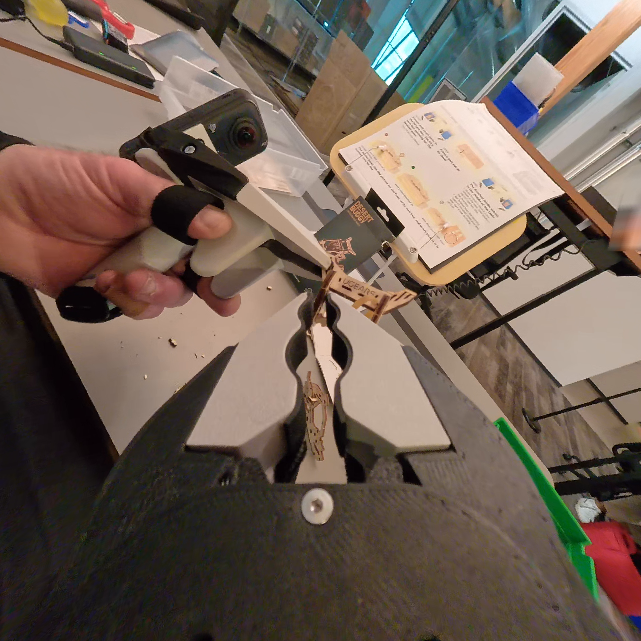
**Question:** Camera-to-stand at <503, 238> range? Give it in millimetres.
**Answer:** 473

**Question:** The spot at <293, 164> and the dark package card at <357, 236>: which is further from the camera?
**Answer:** spot at <293, 164>

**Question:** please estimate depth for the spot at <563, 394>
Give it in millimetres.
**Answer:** 4062

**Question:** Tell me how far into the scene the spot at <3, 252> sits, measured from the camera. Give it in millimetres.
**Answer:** 143

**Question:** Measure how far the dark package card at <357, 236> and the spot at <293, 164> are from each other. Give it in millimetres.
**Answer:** 267

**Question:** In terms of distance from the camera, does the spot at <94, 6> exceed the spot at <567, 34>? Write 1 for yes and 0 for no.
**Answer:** 0

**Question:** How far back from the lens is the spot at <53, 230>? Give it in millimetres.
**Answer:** 149

